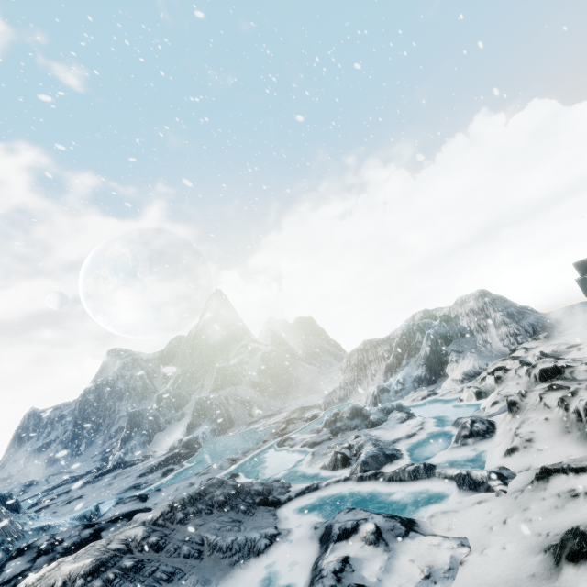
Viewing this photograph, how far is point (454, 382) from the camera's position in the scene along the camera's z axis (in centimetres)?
1933

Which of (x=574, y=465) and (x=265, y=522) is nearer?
(x=574, y=465)

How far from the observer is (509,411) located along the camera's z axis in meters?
10.1

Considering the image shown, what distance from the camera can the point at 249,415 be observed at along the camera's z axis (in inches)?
1745

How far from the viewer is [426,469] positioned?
864 cm

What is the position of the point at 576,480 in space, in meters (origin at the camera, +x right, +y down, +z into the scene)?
(4.68, 3.09, 4.86)

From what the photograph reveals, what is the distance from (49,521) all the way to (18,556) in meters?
6.30

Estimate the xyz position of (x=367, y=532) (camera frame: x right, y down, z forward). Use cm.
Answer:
(161, 521, 640)

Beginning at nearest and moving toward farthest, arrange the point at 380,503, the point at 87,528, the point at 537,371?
the point at 380,503, the point at 537,371, the point at 87,528

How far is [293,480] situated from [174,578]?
6.52 metres

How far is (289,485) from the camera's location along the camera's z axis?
11578mm

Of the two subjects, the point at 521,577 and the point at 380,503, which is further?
the point at 380,503

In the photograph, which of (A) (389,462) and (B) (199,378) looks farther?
(B) (199,378)

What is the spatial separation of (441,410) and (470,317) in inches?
452

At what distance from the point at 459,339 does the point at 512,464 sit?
18351 mm

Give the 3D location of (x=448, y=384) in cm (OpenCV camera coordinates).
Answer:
(1034, 611, 1964)

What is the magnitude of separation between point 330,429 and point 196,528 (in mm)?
9520

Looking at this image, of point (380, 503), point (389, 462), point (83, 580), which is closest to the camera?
point (83, 580)

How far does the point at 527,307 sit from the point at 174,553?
2621 centimetres

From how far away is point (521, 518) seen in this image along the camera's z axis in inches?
199

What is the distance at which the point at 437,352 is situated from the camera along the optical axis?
925 inches

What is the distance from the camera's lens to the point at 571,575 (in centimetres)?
339

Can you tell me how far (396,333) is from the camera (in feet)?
105
